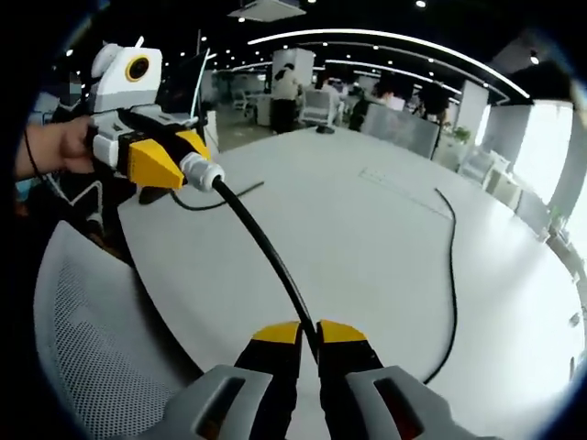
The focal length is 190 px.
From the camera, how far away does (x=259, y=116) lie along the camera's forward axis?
140.70 inches

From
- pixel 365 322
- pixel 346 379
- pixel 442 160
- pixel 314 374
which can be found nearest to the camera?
pixel 346 379

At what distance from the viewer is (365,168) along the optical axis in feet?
1.96

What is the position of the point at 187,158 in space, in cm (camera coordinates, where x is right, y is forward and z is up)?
(-7.3, 10.3, 4.5)

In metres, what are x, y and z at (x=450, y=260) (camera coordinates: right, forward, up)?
(0.303, 0.309, -0.068)

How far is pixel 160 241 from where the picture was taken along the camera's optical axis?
0.937 feet

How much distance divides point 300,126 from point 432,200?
3.15m

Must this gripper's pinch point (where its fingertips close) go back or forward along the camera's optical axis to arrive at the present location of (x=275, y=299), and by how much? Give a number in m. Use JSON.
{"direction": "forward", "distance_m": 0.112}

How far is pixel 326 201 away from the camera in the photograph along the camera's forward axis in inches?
16.53

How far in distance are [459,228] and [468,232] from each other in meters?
0.03

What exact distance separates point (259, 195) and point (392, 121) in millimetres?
976

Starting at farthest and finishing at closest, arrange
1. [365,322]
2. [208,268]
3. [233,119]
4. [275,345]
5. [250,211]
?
[233,119] → [250,211] → [208,268] → [365,322] → [275,345]

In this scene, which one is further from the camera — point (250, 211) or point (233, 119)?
point (233, 119)

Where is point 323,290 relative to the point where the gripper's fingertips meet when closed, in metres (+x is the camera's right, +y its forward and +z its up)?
(0.024, 0.129, -0.023)

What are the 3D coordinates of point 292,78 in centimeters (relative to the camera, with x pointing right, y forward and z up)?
(-18.0, 262.3, 258.5)

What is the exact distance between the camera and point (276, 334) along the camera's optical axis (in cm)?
8.4

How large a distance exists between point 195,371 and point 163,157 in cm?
23.4

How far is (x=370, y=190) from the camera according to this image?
0.48 m

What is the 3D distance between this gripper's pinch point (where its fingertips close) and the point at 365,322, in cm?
13.5

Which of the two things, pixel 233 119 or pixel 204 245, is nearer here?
pixel 204 245

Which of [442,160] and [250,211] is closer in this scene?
[250,211]

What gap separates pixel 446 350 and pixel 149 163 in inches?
14.86

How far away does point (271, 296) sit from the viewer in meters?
0.24

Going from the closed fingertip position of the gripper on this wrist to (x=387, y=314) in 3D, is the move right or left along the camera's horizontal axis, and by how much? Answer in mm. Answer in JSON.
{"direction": "right", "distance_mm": 112}

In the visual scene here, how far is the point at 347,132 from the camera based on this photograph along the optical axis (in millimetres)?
999

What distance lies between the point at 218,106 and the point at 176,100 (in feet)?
16.30

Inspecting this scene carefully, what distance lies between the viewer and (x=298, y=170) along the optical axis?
531 millimetres
